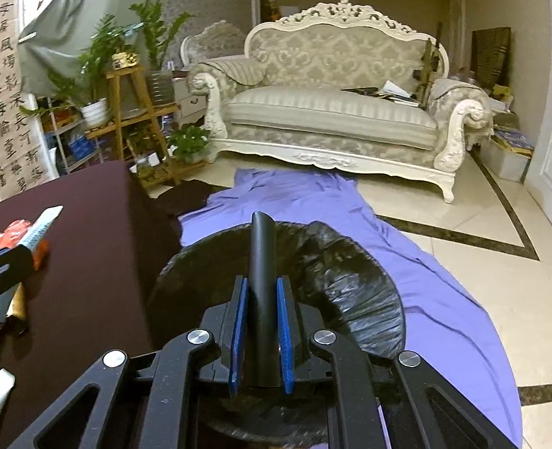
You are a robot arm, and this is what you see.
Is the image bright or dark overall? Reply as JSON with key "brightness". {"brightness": "bright"}
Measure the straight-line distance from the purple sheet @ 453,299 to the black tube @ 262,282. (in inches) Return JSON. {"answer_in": 40.8}
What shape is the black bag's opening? The opening of the black bag is roughly round.
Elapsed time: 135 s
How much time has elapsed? The elapsed time is 135 seconds.
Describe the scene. A gripper holds a black cylindrical object over an open container lined with a black plastic bag, which sits on a purple cloth. A table with a dark cover is on the left. Behind them are an ornate sofa with a white carved frame, potted plants on a wooden stand, and a pale tiled floor.
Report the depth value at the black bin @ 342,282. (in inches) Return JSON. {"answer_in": 12.8}
